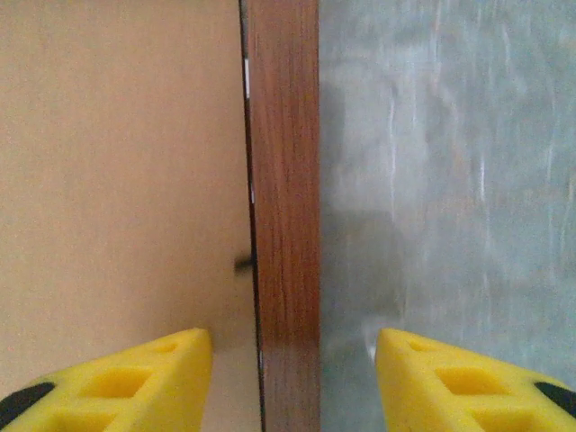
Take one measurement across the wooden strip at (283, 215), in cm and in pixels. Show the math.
Real size ~ 1.4 cm
Edge pixels: (255, 216), (319, 215)
Size in pixels = sqrt((319 - 255)**2 + (216 - 215)**2) = 64 px
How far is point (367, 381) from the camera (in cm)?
11.1
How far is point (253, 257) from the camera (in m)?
0.090
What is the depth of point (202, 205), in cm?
8.6
